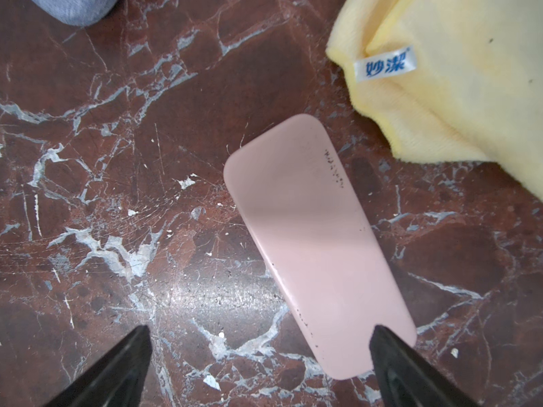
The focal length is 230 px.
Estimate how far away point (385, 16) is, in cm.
13.0
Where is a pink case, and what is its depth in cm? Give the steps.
Position in the image: (318, 246)
Opposite edges: (272, 273), (369, 224)
Size in the image = sqrt((369 - 272)^2 + (273 - 224)^2) = 109 px
Real size ≈ 6.8 cm
Distance from the camera = focal length * real size / size in the image = 230 * 6.8 / 109 = 14.3 cm
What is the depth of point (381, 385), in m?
0.083
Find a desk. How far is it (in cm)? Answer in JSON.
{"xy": [81, 176], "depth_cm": 17.8}
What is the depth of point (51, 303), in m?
0.196
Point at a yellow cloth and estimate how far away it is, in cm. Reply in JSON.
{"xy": [470, 106], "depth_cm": 13.1}
